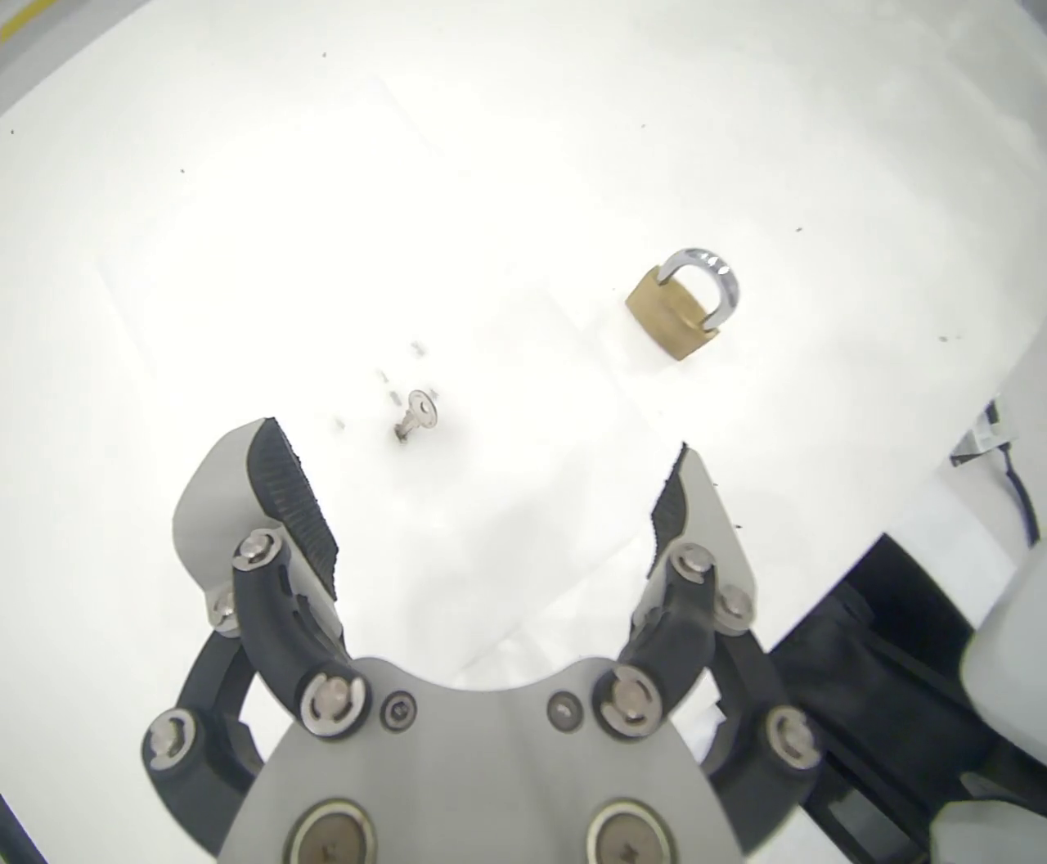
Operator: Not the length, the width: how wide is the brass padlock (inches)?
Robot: Approximately 1.6 inches.
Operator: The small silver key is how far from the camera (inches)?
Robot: Approximately 7.7 inches.
